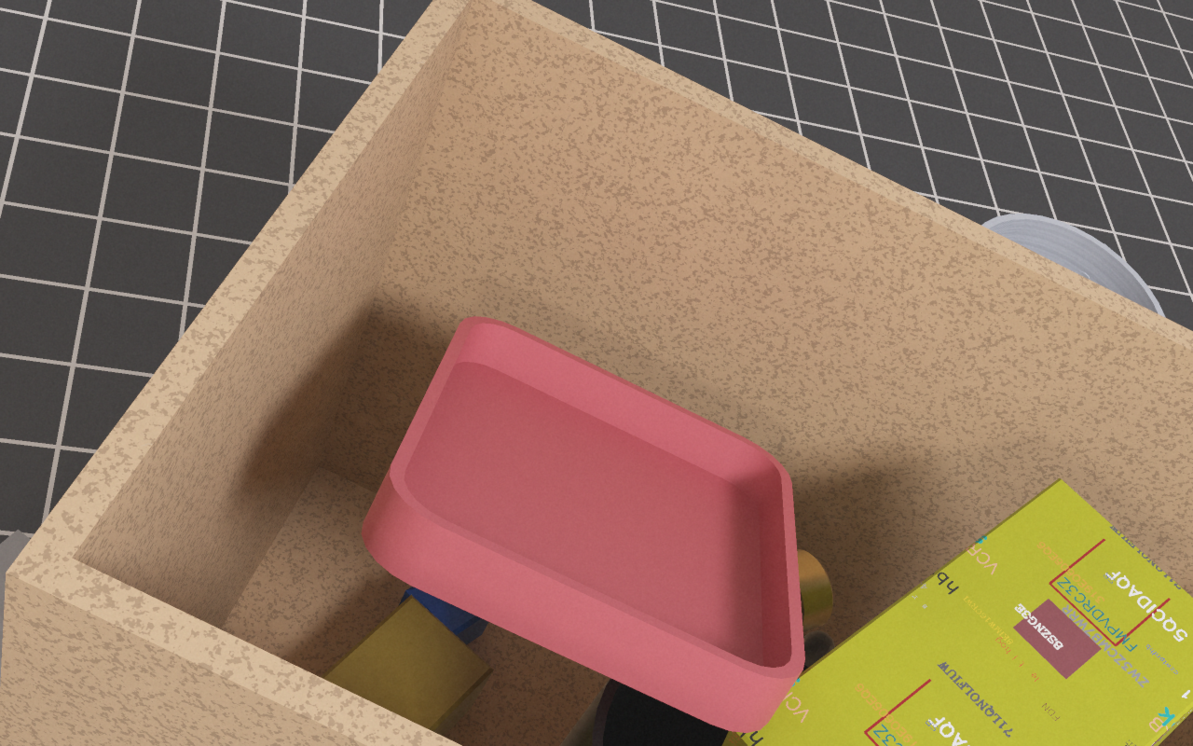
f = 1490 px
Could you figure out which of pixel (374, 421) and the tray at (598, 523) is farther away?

The more distant is pixel (374, 421).

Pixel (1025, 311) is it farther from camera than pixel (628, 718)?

no

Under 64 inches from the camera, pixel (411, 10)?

yes

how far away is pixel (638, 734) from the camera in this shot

I'd say 18.4 inches.

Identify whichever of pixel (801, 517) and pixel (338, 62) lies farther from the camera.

Pixel (338, 62) is the farther one.

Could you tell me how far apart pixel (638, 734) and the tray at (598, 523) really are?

Somewhere around 5.4 inches.

